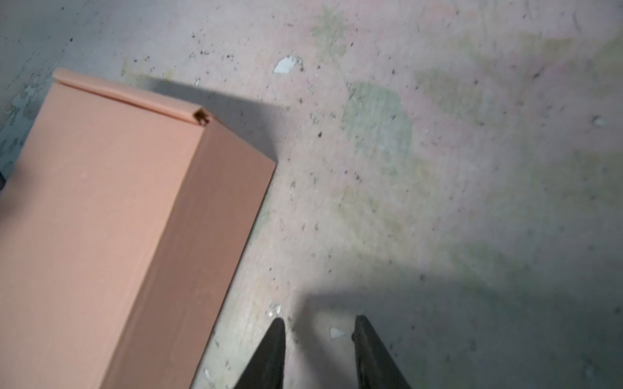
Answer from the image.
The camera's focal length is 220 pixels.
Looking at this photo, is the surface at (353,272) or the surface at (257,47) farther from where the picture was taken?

The surface at (257,47)

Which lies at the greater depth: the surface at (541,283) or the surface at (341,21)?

The surface at (341,21)

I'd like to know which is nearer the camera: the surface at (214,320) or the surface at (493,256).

The surface at (493,256)

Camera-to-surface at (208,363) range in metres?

0.112m

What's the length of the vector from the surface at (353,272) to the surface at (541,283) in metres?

0.073m

